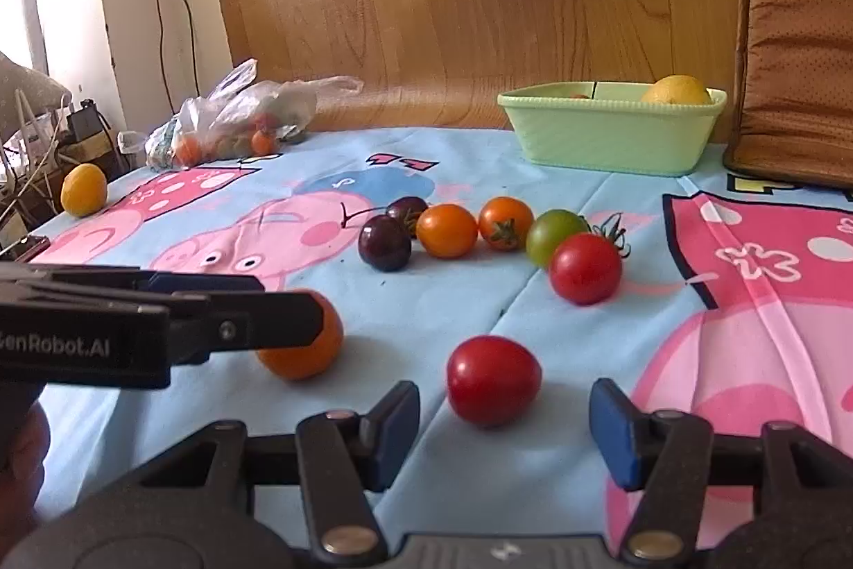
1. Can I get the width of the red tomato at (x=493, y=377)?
~2.9 cm
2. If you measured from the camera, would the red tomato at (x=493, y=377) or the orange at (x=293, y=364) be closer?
The red tomato
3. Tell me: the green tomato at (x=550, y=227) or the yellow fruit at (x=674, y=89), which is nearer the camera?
The green tomato
